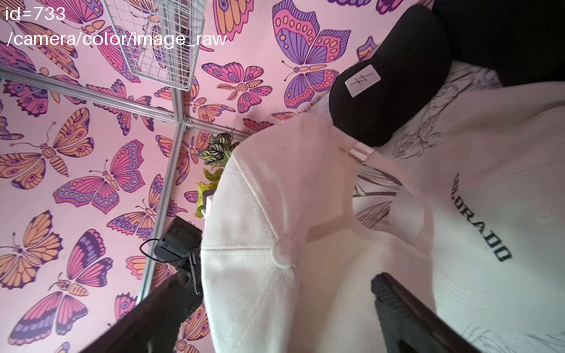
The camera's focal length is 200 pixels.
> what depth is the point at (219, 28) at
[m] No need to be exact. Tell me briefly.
I'd say 0.44m.
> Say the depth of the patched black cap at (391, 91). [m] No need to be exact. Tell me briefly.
The depth is 0.31m.
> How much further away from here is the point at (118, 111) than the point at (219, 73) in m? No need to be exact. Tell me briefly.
Close to 0.18m.
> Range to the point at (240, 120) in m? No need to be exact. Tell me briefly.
It's about 0.81m away.
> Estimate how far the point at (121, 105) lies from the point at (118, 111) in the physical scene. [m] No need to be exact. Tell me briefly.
approx 0.03m
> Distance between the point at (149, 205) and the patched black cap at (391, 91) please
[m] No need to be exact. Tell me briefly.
Somewhere around 0.82m.
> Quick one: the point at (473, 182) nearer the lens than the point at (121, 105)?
Yes.
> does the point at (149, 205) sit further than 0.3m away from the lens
Yes.
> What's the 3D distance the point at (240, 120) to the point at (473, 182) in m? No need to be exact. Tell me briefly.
roughly 0.74m
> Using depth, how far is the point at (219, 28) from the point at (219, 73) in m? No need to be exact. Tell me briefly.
My estimate is 0.14m.
